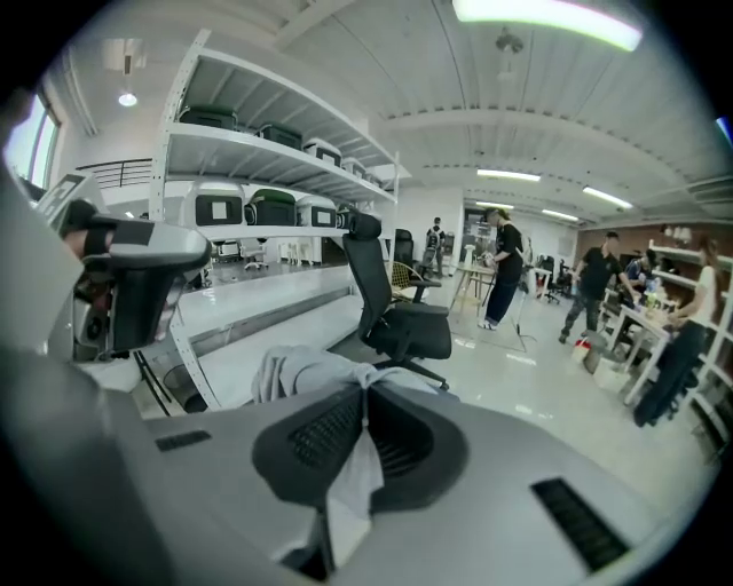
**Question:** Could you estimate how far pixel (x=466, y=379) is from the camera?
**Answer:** 1212 millimeters.

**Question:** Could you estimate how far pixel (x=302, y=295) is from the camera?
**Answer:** 1035 millimeters.

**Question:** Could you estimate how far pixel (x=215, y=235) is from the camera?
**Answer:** 541 millimeters.

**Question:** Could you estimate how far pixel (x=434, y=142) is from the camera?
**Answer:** 2449 millimeters.

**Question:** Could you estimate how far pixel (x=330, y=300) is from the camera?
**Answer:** 2189 millimeters.

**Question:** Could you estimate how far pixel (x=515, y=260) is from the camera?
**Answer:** 1633 millimeters.

